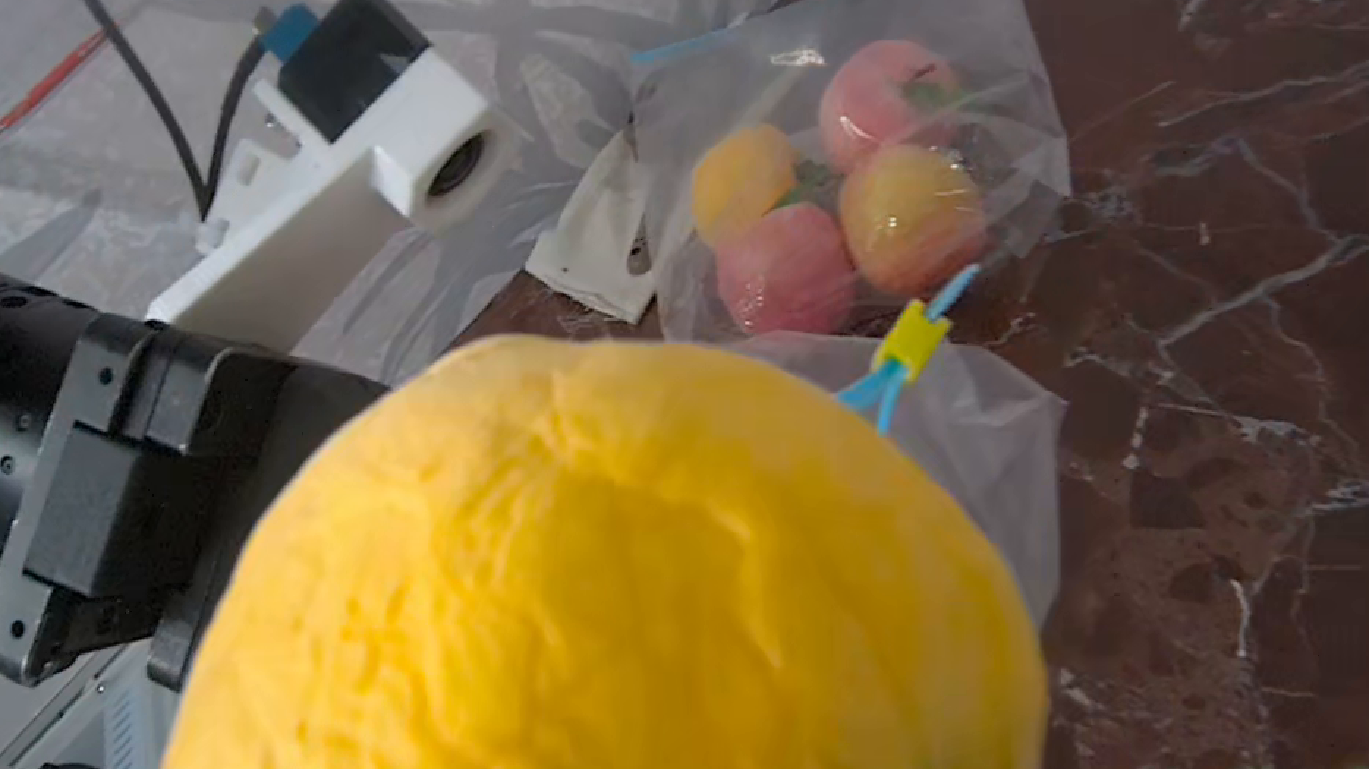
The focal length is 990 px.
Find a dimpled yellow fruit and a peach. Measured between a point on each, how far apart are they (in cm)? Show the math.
Dimpled yellow fruit: pixel (748, 172), depth ≈ 57.1 cm
Peach: pixel (913, 216), depth ≈ 47.5 cm
Difference in the image plane ≈ 7.1 cm
Depth difference = 57.1 - 47.5 = 9.6 cm
Straight-line distance = sqrt(difference in the image plane^2 + depth difference^2) = sqrt(7.1^2 + 9.6^2) = 11.9 cm
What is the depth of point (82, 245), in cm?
69.4
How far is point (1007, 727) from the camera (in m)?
0.070
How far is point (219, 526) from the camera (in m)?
0.203
